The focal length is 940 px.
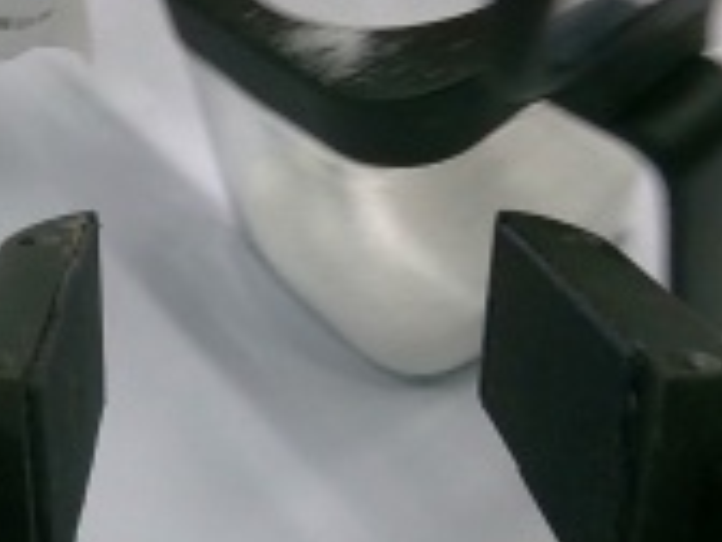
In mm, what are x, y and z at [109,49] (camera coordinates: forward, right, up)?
(280, -78, 69)

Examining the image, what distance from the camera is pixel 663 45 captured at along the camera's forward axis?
0.432 feet

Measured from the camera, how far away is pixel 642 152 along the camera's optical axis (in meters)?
0.14

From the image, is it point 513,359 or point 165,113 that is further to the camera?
point 165,113

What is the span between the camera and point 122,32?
28.5 cm

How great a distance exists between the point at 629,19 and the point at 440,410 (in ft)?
0.33

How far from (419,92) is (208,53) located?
44mm

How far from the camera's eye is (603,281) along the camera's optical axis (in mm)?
89

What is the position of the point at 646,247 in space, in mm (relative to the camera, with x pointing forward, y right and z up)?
(213, 60, 5)

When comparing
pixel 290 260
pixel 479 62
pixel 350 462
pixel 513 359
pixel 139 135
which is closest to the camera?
pixel 513 359

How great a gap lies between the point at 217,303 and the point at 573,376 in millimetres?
139

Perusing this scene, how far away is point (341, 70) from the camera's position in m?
0.14

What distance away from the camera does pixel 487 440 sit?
0.19 meters

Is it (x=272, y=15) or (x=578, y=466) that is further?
(x=272, y=15)

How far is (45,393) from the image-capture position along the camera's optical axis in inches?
2.80

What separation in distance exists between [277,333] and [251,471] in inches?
1.32

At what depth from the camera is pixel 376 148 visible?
0.14m

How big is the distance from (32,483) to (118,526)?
12.0cm

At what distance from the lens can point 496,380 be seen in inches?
4.05

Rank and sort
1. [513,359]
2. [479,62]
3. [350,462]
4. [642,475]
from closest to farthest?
1. [642,475]
2. [513,359]
3. [479,62]
4. [350,462]

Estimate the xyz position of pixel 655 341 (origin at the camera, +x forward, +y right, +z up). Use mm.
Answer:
(79, 23, -6)

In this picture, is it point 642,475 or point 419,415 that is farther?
point 419,415
